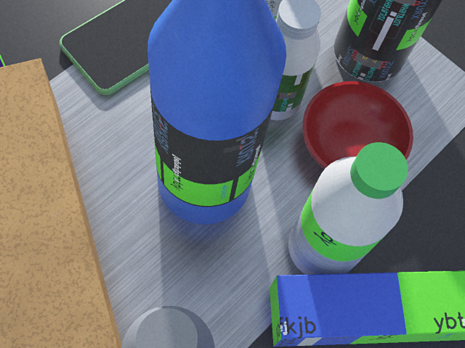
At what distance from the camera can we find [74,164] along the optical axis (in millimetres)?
509

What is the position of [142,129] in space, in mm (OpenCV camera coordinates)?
(-75, -38, 527)

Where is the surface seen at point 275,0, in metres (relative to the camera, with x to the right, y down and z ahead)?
(0.035, -0.145, 0.522)

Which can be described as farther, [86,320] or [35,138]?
[35,138]

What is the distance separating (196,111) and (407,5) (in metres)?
0.217

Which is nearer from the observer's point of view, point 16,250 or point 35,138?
point 16,250

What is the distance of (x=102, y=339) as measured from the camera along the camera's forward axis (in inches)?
15.20

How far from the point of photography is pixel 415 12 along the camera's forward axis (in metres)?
0.469

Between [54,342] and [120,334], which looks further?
[120,334]

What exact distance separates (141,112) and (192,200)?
0.387 feet

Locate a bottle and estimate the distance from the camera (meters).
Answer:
[349, 210], 0.376 meters

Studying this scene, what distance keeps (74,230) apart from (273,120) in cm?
20.6

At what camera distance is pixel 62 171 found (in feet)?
1.404

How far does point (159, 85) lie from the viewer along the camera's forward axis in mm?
334

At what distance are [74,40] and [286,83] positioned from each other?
0.641 feet

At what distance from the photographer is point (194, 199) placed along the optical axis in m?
0.449

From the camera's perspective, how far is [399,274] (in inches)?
17.82

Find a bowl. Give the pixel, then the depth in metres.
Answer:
(354, 122), 0.541 metres

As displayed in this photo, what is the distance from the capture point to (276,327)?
0.449m
